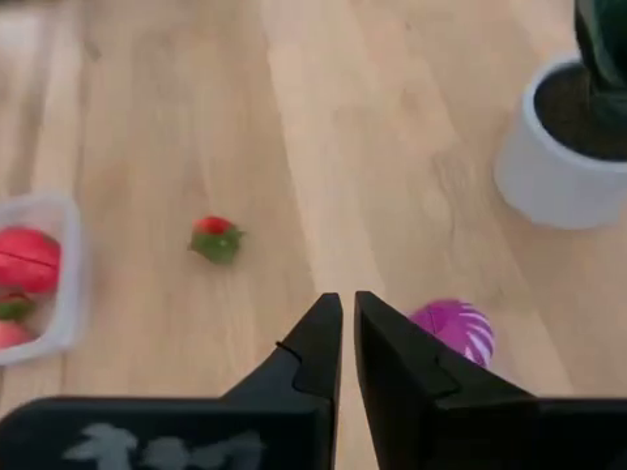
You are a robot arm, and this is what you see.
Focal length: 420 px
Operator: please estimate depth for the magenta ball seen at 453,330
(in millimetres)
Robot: 233 millimeters
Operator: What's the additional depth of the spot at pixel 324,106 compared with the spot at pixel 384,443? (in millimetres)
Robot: 299 millimeters
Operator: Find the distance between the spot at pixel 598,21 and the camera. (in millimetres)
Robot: 192 millimeters
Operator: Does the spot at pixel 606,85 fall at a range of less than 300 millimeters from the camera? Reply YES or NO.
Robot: YES
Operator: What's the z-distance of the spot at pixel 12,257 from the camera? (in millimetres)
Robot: 290 millimeters
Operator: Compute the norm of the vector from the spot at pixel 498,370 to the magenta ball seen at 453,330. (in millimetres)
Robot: 57 millimeters
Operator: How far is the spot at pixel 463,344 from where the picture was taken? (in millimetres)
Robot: 228 millimeters
